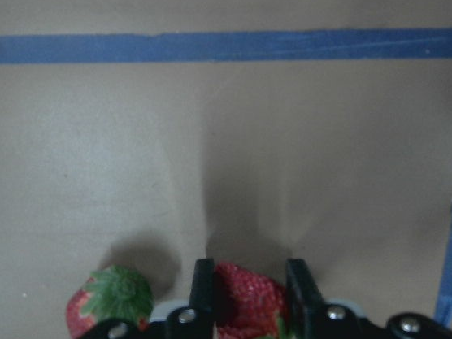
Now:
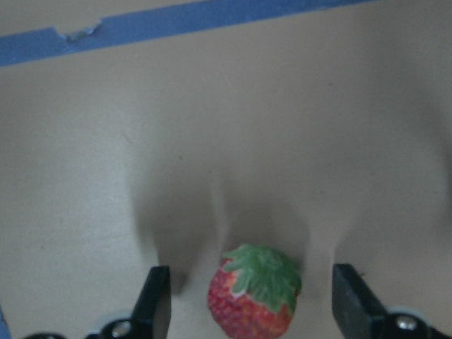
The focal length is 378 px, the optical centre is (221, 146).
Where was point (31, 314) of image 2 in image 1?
out of view
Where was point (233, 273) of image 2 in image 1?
[88, 294]
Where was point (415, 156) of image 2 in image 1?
[288, 213]
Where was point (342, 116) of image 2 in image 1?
[221, 165]
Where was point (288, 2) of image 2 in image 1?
[178, 50]
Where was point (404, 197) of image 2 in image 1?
[273, 248]
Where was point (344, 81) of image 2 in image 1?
[226, 133]
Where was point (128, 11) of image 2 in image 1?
[24, 33]
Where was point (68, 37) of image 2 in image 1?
out of view
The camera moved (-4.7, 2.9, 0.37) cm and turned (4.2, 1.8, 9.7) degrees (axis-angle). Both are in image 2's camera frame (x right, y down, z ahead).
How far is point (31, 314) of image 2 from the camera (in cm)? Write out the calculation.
Match in image 1: out of view, so can't triangulate
Estimated depth ≈ 15.4 cm
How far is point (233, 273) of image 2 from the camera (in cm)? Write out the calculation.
Match in image 1: (88, 294)
Lens distortion: small
Without the rotation = (88, 294) rotated by (-4.2, -1.8, -9.7) degrees = (100, 351)
Parallax in x = 100 - 233 = -133 px
Pixels from centre = 100 - 221 = -121 px
Depth = (focal length · move right - pixels from centre · move ahead) / parallax = (378 · (-4.7) - (-121) · 0.37) / (-133) = (-1776.6 - (-44.77)) / (-133) = -1731.83 / (-133) = 13.0 cm
